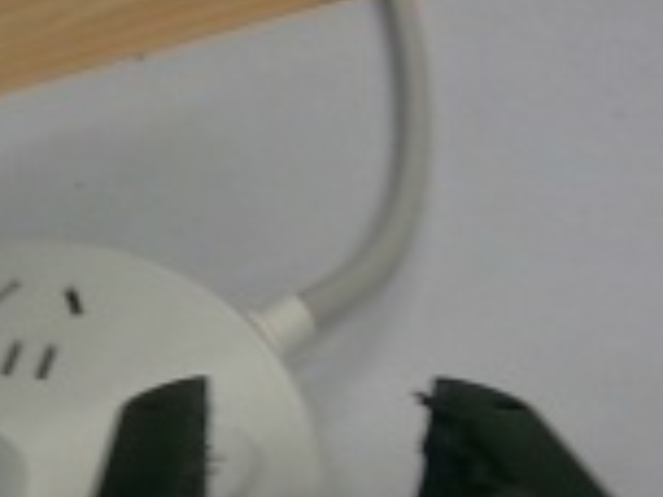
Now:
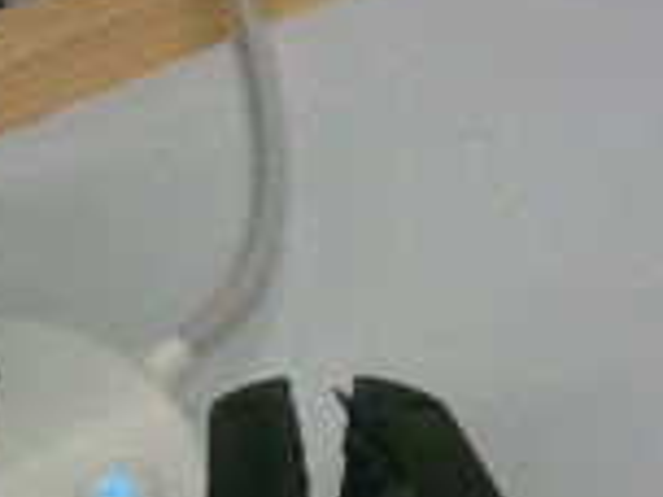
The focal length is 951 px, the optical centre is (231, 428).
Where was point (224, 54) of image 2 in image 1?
[362, 5]
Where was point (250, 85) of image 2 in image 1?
[390, 41]
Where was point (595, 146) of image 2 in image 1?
out of view
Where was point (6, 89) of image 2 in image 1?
[114, 27]
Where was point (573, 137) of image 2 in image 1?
out of view
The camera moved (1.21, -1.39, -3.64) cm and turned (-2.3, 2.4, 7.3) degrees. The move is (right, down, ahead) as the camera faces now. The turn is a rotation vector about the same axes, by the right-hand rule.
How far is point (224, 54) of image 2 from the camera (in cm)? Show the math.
In image 1: (362, 5)
Lens distortion: small
Corrected for the turn = (362, 5) rotated by (2.3, -2.4, -7.3) degrees = (266, -51)
Disparity in y = -51 - 54 = -105 px
Pixels from centre = -51 - 428 = -479 px
Depth = (focal length · move down - pixels from centre · move ahead) / disparity = (951 · (-1.39) - (-479) · (-3.64)) / (-105) = (-1321.89 - 1743.56) / (-105) = -3065.45 / (-105) = 29.2 cm
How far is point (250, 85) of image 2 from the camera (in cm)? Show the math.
In image 1: (390, 41)
Lens distortion: small
Corrected for the turn = (390, 41) rotated by (2.3, -2.4, -7.3) degrees = (298, -17)
Disparity in y = -17 - 85 = -102 px
Pixels from centre = -17 - 428 = -445 px
Depth = (focal length · move down - pixels from centre · move ahead) / disparity = (951 · (-1.39) - (-445) · (-3.64)) / (-102) = (-1321.89 - 1619.8) / (-102) = -2941.69 / (-102) = 28.8 cm
